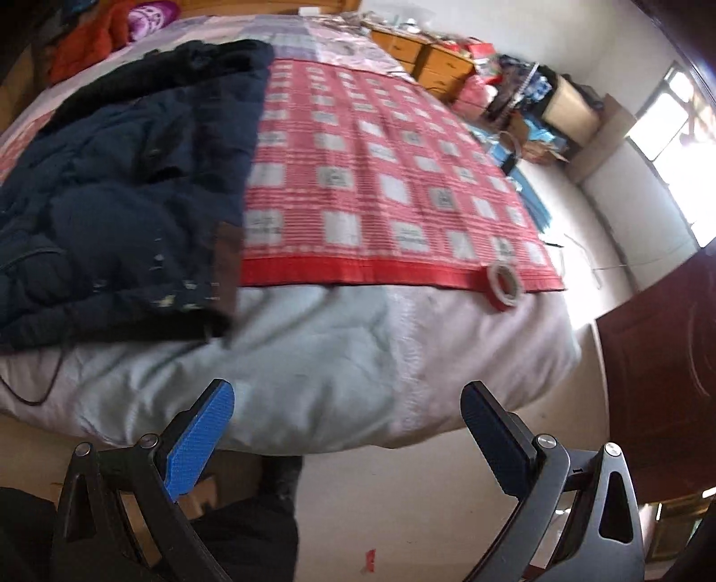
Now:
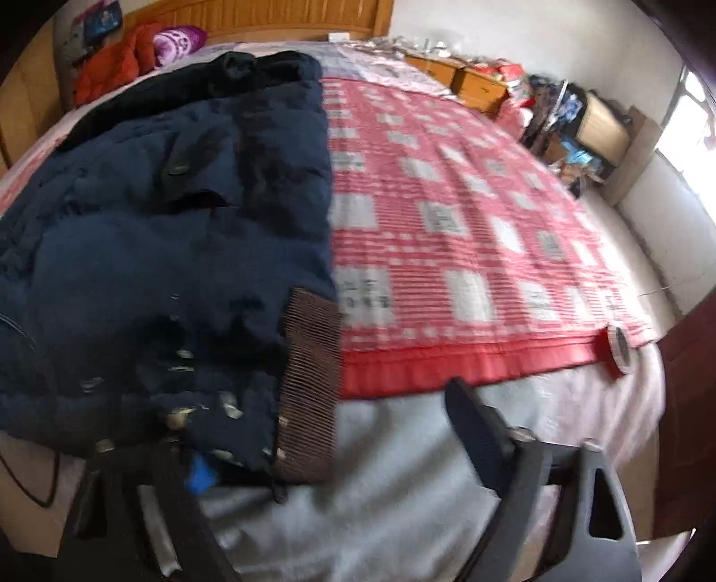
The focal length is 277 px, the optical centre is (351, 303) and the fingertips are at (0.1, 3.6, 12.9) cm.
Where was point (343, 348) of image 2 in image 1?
[245, 255]
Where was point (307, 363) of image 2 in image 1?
[223, 258]
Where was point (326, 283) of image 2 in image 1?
[238, 218]
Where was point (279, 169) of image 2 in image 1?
[217, 151]
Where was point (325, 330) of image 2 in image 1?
[235, 244]
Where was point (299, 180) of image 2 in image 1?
[228, 157]
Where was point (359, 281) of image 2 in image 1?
[262, 218]
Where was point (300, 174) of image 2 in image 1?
[230, 153]
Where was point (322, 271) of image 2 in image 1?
[236, 212]
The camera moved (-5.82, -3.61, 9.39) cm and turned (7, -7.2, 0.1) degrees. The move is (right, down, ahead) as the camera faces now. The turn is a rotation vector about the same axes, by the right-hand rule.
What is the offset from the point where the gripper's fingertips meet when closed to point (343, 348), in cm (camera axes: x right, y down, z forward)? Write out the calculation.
Match in image 1: (245, 255)
Lens distortion: too large to triangulate
Depth by eye ≈ 14.7 cm
Right of the camera = (x - centre x) * depth / focal length = (343 - 351) * 14.7 / 277 = -0.4 cm
Down from the camera = (y - centre y) * depth / focal length = (348 - 303) * 14.7 / 277 = 2.4 cm
Offset = (right, down, depth) - fingertips = (-0.4, 2.4, 14.7) - (0.1, 3.6, 12.9) = (-0.5, -1.2, 1.8) cm
Is that point where the fingertips would close? no
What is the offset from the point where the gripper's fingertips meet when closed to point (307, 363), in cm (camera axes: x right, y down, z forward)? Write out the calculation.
Match in image 1: (223, 258)
Lens distortion: too large to triangulate
Depth by eye ≈ 12.6 cm
Right of the camera = (x - centre x) * depth / focal length = (307 - 351) * 12.6 / 277 = -2.0 cm
Down from the camera = (y - centre y) * depth / focal length = (363 - 303) * 12.6 / 277 = 2.7 cm
Offset = (right, down, depth) - fingertips = (-2.0, 2.7, 12.6) - (0.1, 3.6, 12.9) = (-2.1, -0.9, -0.3) cm
Is that point where the fingertips would close? maybe
